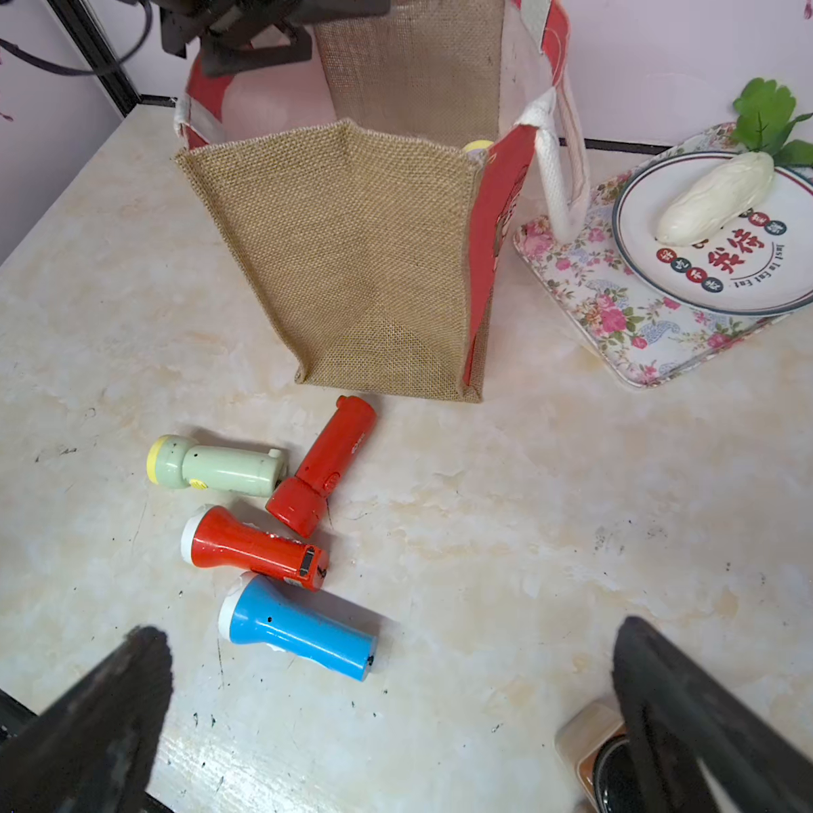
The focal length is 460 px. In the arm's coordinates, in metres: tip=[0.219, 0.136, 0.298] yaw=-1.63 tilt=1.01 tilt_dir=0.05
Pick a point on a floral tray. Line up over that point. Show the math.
Floral tray: at (654, 337)
Where the gripper would land: (457, 675)
Error right in the image ~ 0.202 m
Error up in the image ~ 0.260 m
Image right, in the arm's axes = (cos(yaw), sin(yaw)) = (cos(-1.63), sin(-1.63)) = (-0.059, -0.998)
Image up, in the arm's axes = (-sin(yaw), cos(yaw)) = (0.998, -0.059)
Move = error right * image right + error up * image up = 0.202 * (-0.059, -0.998) + 0.260 * (0.998, -0.059) = (0.248, -0.217) m
Goal = tip + move = (0.219, 0.136) + (0.248, -0.217) = (0.467, -0.081) m
Distance to move = sqrt(0.248**2 + (-0.217)**2) = 0.330 m
Lined up before the move (within 0.02 m)? 0.330 >= 0.02, so no
